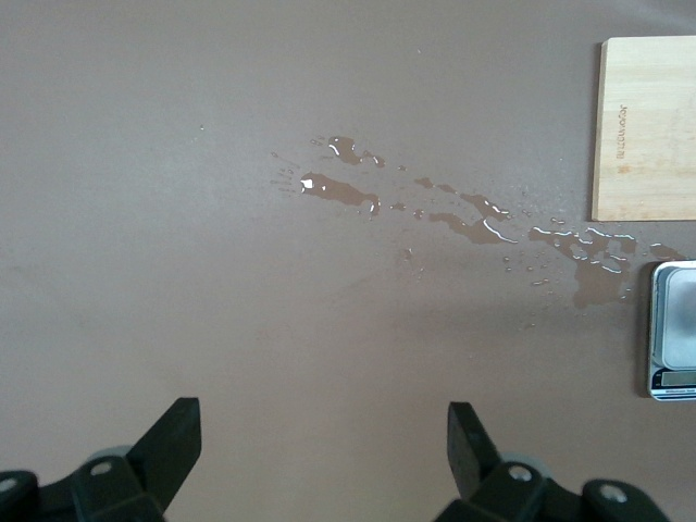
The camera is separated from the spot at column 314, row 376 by 62.9 cm.
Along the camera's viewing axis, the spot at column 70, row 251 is 60.8 cm out.
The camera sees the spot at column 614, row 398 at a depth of 62.7 cm.
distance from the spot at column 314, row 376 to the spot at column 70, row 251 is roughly 40.1 cm
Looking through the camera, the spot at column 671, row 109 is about 55.9 cm away.
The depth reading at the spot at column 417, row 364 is 62.5 cm.
